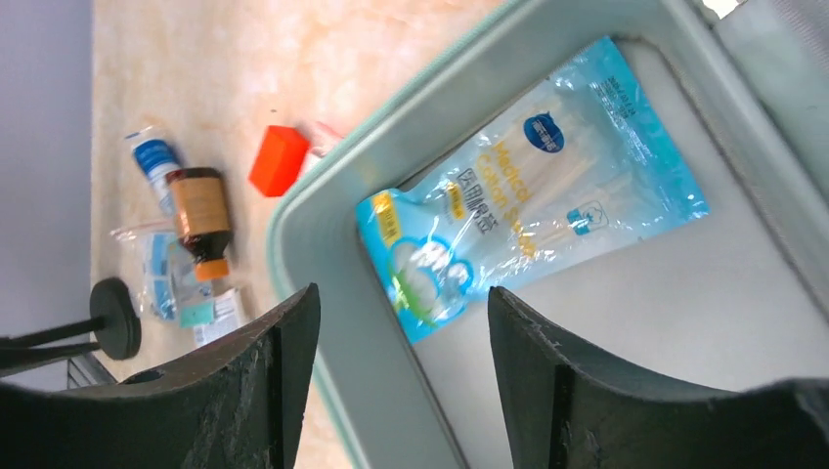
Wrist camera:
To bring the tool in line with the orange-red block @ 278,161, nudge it left.
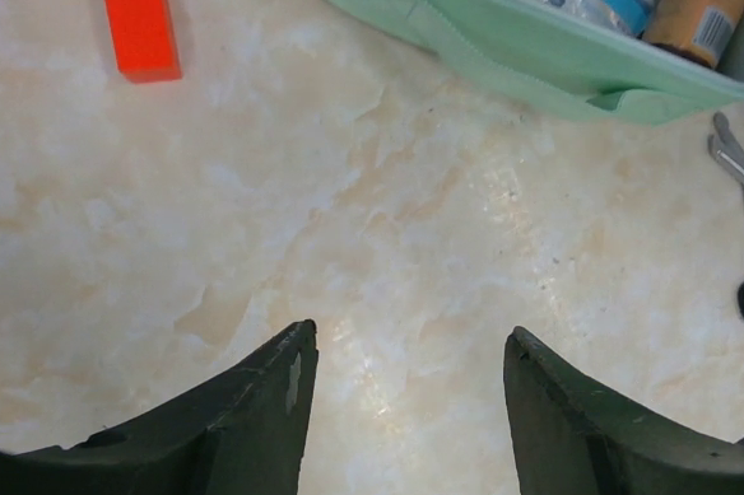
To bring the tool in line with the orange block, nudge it left.
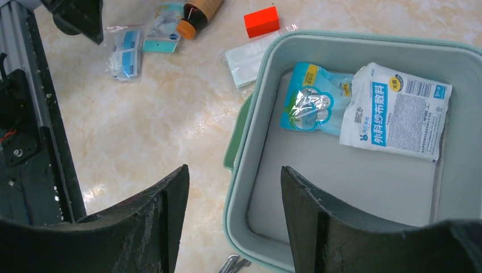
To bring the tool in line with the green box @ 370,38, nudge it right.
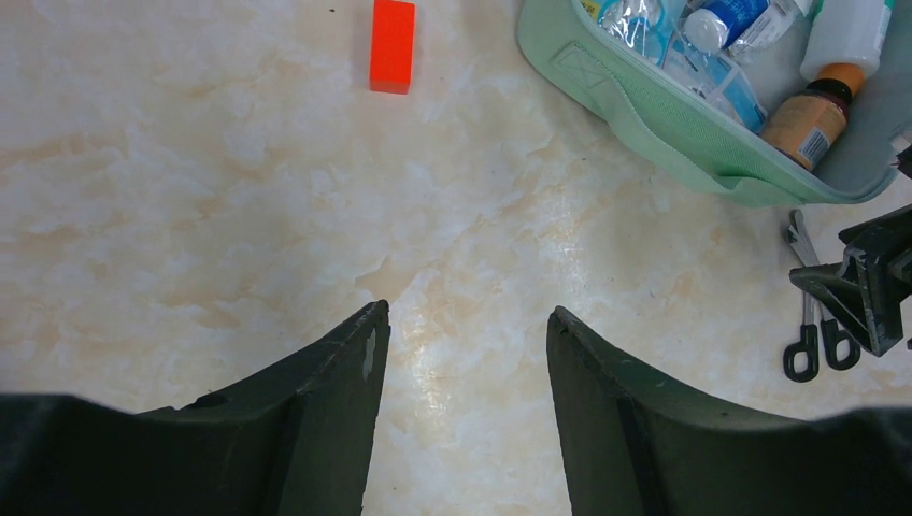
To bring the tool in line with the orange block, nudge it left.
